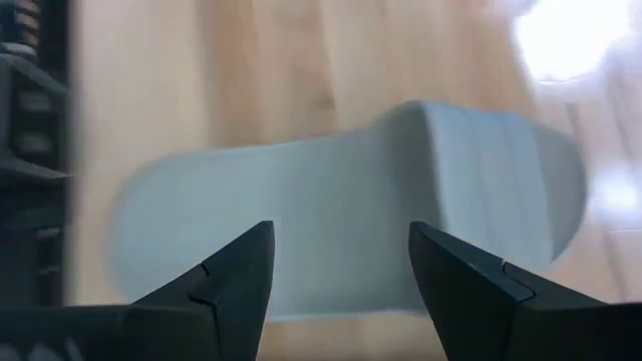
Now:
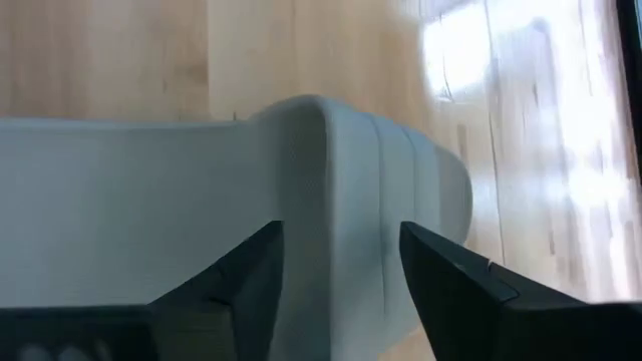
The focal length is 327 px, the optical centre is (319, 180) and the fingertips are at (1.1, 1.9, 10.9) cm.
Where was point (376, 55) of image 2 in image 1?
[468, 54]
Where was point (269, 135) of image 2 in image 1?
[384, 141]
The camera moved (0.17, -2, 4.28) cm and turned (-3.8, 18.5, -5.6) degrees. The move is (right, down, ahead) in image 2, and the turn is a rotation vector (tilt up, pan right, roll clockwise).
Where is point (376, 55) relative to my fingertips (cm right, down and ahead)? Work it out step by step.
Same point in image 1: (468, 54)
Lens distortion: small
With the camera's turn undone = (468, 54) rotated by (3.8, -18.5, 5.6) degrees = (367, 51)
Shift in x = 367 - 376 = -9 px, too small to triangulate
Estimated depth ≈ 20.1 cm
Right of the camera = (x - centre x) · depth / focal length = (376 - 319) · 20.1 / 327 = 3.5 cm
Down from the camera = (y - centre y) · depth / focal length = (55 - 180) · 20.1 / 327 = -7.7 cm
From the fingertips = (right, down, depth) - fingertips = (3.5, -7.7, 20.1) - (1.1, 1.9, 10.9) = (2.4, -9.6, 9.2) cm
If I closed now, would that point be between the fingertips? no
